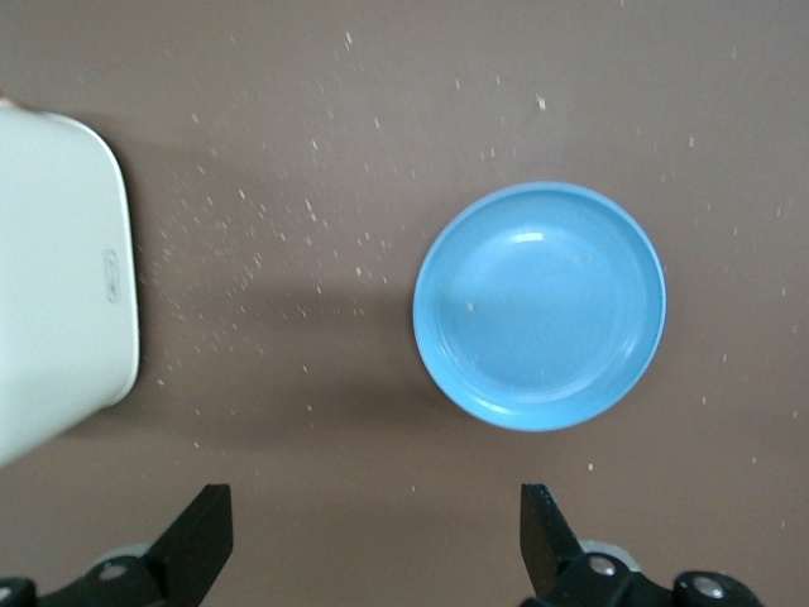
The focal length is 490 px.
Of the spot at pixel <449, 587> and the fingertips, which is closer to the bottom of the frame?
The spot at pixel <449, 587> is closer to the bottom edge than the fingertips.
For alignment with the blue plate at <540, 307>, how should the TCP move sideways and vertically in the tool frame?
Needs 4.6 inches right and 1.6 inches up to point at the blue plate at <540, 307>.
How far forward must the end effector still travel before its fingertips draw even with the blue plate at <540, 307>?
Something like 9.6 inches.
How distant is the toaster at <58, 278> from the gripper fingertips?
10.5 inches, roughly.
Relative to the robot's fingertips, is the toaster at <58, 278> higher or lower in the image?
The toaster at <58, 278> is higher in the image.
